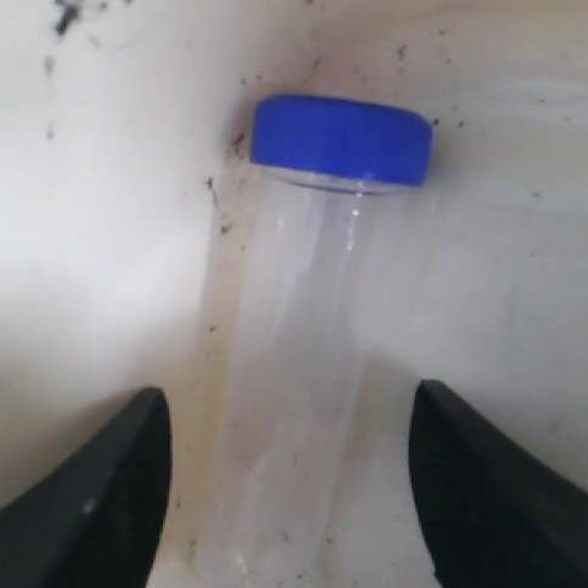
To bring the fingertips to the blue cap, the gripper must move 0.8 cm to the right, 5.8 cm up and 0.9 cm back.
